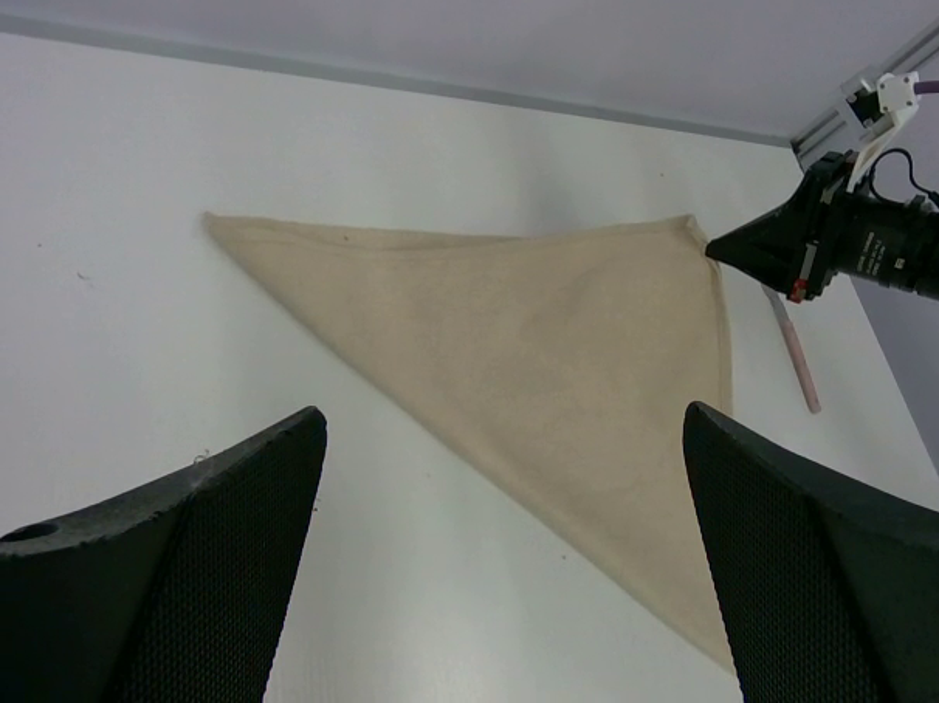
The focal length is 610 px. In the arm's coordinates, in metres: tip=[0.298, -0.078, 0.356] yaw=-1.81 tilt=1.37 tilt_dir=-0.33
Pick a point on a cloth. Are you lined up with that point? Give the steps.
Cloth: at (552, 355)
Where the gripper would land if lowered vertically: (312, 566)
Error right in the image ≈ 0.198 m
Error up in the image ≈ 0.202 m
Image right, in the arm's axes = (cos(yaw), sin(yaw)) = (cos(-1.81), sin(-1.81)) = (-0.237, -0.972)
Image up, in the arm's axes = (-sin(yaw), cos(yaw)) = (0.972, -0.237)
Move = error right * image right + error up * image up = 0.198 * (-0.237, -0.972) + 0.202 * (0.972, -0.237) = (0.149, -0.240) m
New position = tip + move = (0.298, -0.078) + (0.149, -0.240) = (0.447, -0.318) m
Distance to move = sqrt(0.149^2 + (-0.240)^2) = 0.282 m
Lined up (within 0.02 m)? 0.282 >= 0.02, so no
